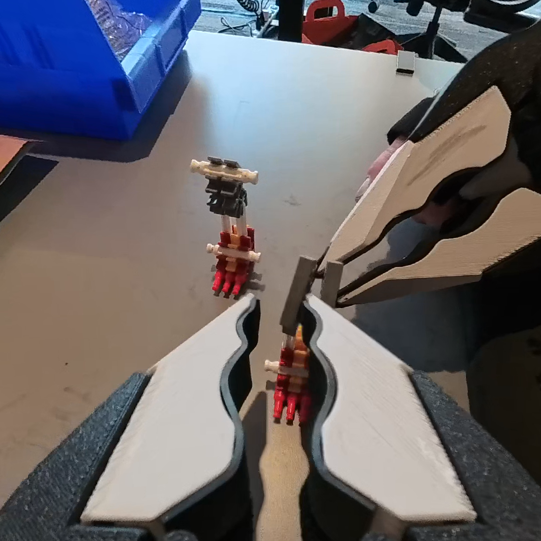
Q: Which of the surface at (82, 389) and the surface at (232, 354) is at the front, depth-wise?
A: The surface at (232, 354).
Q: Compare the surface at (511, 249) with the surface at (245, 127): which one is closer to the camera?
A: The surface at (511, 249), it seems.
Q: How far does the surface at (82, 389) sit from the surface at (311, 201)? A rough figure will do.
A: They're about 20 centimetres apart.
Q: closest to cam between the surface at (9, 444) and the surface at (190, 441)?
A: It looks like the surface at (190, 441) is nearer.
